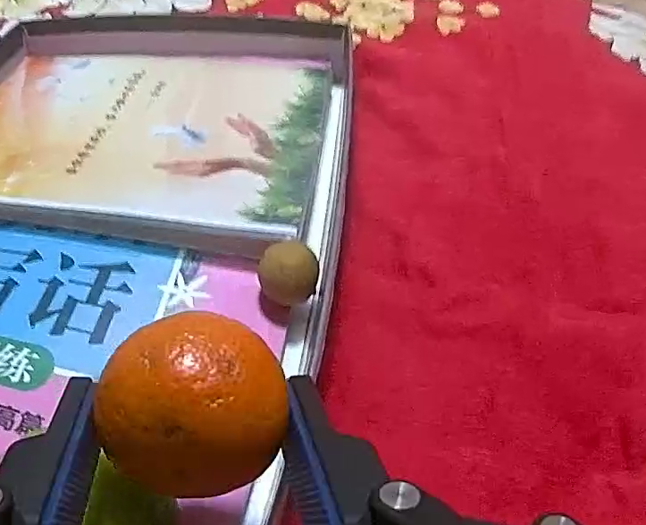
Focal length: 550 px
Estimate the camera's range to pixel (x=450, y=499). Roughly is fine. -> approximately 16 cm
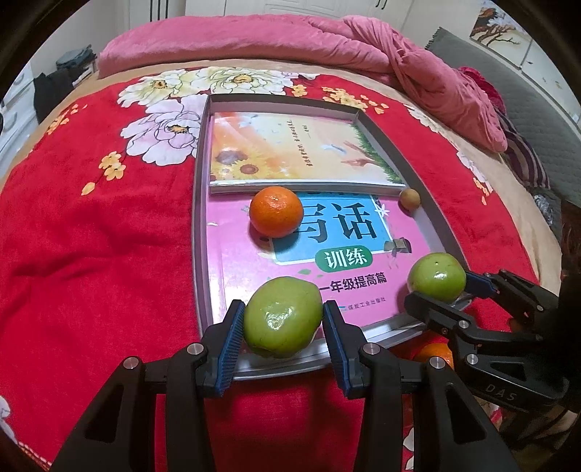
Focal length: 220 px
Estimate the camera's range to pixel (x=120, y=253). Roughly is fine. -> approximately 14 cm
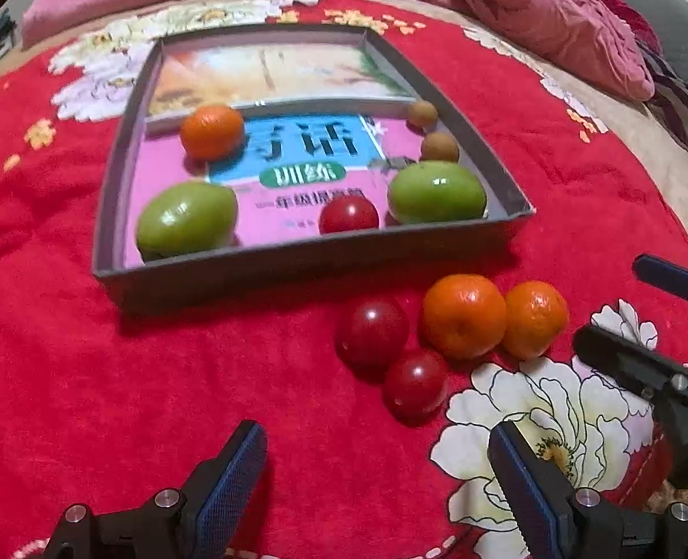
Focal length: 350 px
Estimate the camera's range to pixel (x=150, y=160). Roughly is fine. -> approximately 20 cm
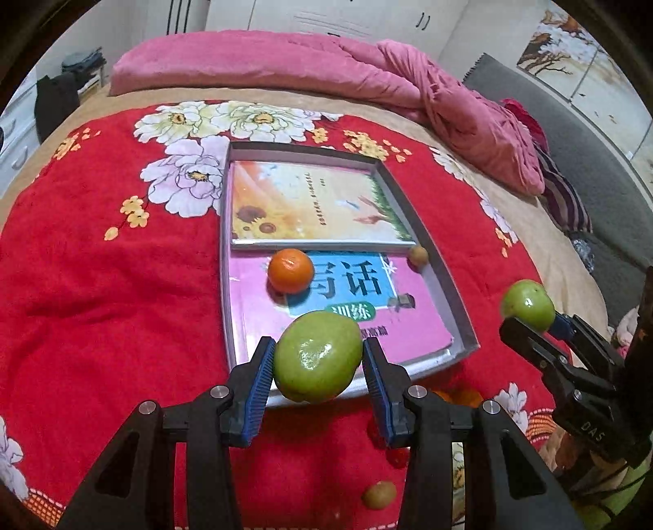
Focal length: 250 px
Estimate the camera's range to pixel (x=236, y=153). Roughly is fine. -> approximately 28 cm
